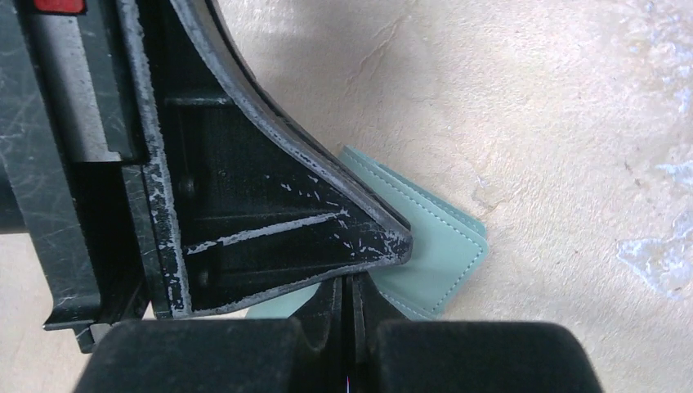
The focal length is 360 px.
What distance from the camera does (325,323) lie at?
0.297ft

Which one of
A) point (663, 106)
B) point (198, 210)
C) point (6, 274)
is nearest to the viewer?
point (198, 210)

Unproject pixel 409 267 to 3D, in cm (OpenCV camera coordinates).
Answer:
(2.5, 2.9, 15.3)

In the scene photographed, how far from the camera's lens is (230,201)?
0.106m

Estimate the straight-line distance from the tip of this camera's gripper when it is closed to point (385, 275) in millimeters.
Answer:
18

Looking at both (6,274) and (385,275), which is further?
(6,274)

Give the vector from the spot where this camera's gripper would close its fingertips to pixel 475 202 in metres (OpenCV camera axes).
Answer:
(0.058, -0.035, 0.016)

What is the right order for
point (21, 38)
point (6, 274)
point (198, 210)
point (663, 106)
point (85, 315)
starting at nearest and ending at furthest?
1. point (21, 38)
2. point (85, 315)
3. point (198, 210)
4. point (663, 106)
5. point (6, 274)

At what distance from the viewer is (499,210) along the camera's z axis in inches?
6.32

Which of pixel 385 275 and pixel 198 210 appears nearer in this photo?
pixel 198 210

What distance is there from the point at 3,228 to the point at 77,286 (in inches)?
1.08

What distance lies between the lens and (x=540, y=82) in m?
0.151

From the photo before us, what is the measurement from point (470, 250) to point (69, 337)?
245 millimetres

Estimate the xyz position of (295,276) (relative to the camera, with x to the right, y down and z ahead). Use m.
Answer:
(-0.019, 0.025, 0.120)

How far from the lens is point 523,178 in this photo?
0.157 m

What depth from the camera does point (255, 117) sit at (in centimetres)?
9.0

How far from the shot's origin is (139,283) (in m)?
0.094

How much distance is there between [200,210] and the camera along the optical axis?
103 mm

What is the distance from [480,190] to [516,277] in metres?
0.044

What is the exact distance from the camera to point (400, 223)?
0.137 metres

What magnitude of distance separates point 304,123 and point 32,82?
0.379 ft

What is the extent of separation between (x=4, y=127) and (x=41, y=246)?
0.026 m

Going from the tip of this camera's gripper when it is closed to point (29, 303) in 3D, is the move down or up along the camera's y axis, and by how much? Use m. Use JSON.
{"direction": "down", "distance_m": 0.029}

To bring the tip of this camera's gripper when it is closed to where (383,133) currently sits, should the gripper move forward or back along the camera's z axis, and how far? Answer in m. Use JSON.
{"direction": "forward", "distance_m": 0.020}

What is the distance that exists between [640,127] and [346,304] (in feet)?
0.462

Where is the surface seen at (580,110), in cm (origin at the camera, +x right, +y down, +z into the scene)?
(9.7, -3.8, 14.9)
